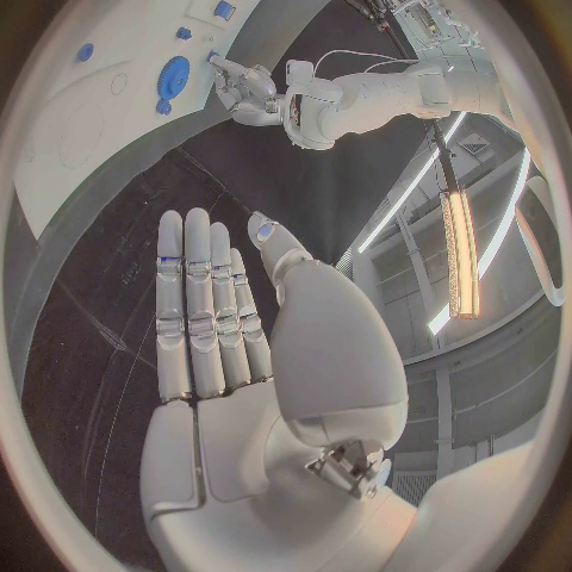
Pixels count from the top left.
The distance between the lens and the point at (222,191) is 901 millimetres.
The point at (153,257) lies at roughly 598 millimetres from the camera.
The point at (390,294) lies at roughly 2342 millimetres from the camera.
